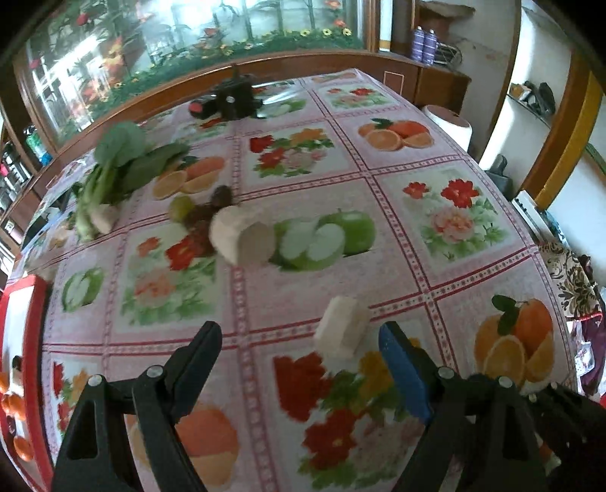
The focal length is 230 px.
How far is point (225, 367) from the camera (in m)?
0.125
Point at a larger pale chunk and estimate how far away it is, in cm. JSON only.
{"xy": [242, 238], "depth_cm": 13.5}
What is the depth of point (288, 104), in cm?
29.6
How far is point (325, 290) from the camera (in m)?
0.148
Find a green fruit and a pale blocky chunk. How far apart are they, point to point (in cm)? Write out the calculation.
Green fruit: pixel (181, 207), depth ≈ 17.5 cm
Pale blocky chunk: pixel (341, 333), depth ≈ 11.1 cm
Difference across the image ≈ 14.6 cm
Depth difference = 17.5 - 11.1 = 6.4 cm
Distance = sqrt(difference across the image^2 + depth difference^2) = sqrt(14.6^2 + 6.4^2) = 15.9 cm
